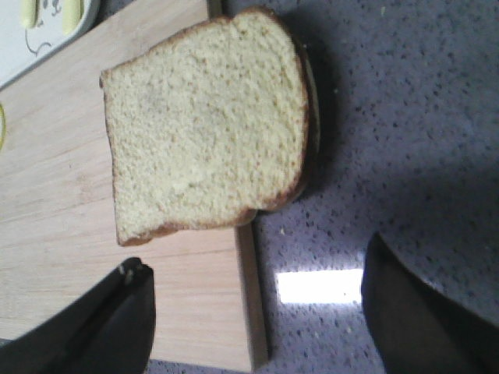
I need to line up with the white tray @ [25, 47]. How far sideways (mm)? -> left by 229 millimetres
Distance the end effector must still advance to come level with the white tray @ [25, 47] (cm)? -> about 31.2 centimetres
